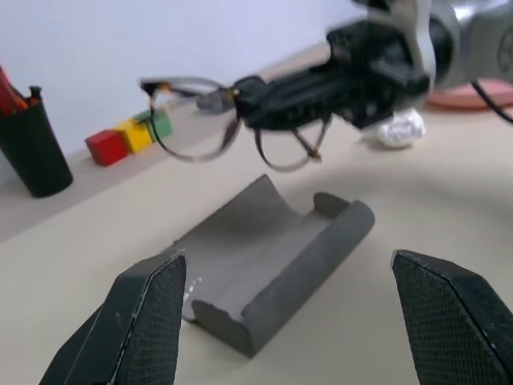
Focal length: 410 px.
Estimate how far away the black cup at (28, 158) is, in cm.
52.3
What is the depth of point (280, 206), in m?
0.39
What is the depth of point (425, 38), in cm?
24.6
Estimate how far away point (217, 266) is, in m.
0.34
